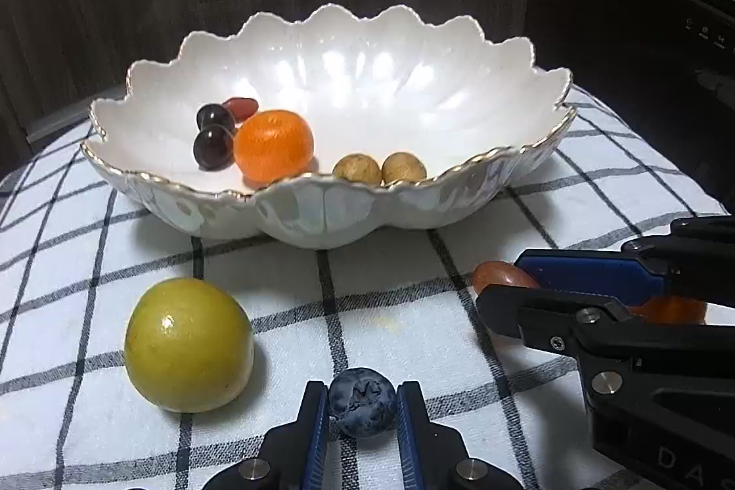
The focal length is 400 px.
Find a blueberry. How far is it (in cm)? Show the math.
Pixel: (364, 401)
Endpoints: (361, 367), (365, 438)
Span in the image = √((365 - 361)² + (438 - 367)²) = 71 px
Physical span ≈ 2.4 cm
Depth = focal length · physical span / span in the image = 400 · 2.4 / 71 = 13.5 cm
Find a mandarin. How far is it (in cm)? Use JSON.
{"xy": [275, 143], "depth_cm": 19.7}
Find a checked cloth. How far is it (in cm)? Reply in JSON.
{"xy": [39, 251], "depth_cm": 20.1}
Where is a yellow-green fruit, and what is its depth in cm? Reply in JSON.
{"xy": [190, 343], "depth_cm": 11.6}
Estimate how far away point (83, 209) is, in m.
0.23
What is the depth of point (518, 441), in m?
0.13
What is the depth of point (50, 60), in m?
0.44
